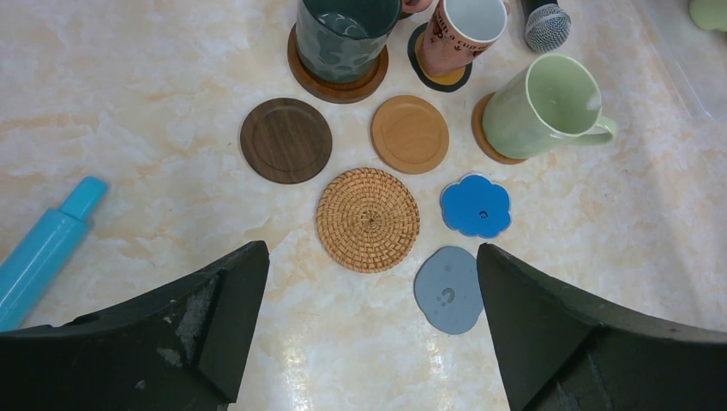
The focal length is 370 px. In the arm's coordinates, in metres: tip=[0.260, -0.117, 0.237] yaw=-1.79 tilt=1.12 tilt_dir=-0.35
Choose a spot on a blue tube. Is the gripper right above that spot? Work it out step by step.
Blue tube: pixel (48, 248)
Going straight down, the gripper lands at: (312, 276)
Offset right in the picture ≈ -0.208 m
Offset up in the picture ≈ 0.016 m
Picture right, in the arm's axes = (cos(yaw), sin(yaw)) = (cos(-1.79), sin(-1.79)) = (-0.217, -0.976)
Picture up, in the arm's axes = (-sin(yaw), cos(yaw)) = (0.976, -0.217)
Move = offset right · picture right + offset up · picture up = -0.208 · (-0.217, -0.976) + 0.016 · (0.976, -0.217) = (0.061, 0.200) m
Target = tip + move = (0.260, -0.117) + (0.061, 0.200) = (0.321, 0.083) m
Length of the move = √(0.061² + 0.200²) = 0.209 m
Lined up (within 0.02 m)? 0.209 ≥ 0.02, so no
